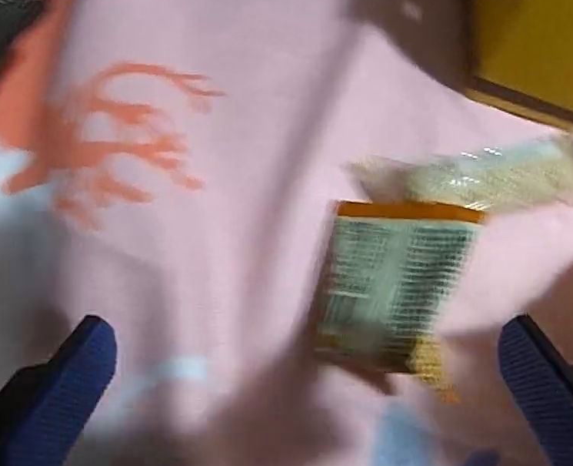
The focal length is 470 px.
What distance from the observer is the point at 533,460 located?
16.4cm

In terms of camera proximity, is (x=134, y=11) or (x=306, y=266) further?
(x=134, y=11)

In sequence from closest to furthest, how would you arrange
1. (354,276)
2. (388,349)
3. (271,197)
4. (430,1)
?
(388,349) < (354,276) < (271,197) < (430,1)

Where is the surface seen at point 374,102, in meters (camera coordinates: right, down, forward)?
(0.042, -0.062, 0.217)

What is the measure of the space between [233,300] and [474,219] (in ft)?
0.310

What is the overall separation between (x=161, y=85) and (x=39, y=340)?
123 millimetres

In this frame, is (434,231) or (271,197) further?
(271,197)

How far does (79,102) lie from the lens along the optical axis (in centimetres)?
18.4

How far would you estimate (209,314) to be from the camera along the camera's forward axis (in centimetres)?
17.1

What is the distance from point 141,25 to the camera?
21.2 centimetres

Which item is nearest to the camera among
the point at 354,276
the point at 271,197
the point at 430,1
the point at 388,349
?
the point at 388,349

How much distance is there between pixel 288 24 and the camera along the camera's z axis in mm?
233

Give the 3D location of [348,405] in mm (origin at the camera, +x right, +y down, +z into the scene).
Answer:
(23, 66, 170)

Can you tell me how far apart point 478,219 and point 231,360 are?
0.341 feet

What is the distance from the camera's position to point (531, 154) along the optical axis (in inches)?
7.46

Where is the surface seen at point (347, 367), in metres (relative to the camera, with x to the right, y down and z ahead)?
(0.023, 0.051, 0.175)

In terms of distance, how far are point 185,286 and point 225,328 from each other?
0.023m

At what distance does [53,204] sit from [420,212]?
14.5cm

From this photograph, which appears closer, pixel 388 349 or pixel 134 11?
pixel 388 349

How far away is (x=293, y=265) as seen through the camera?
18.7 centimetres

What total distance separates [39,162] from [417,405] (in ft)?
0.619

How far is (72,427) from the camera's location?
0.090 meters

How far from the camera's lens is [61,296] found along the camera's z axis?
6.65 inches
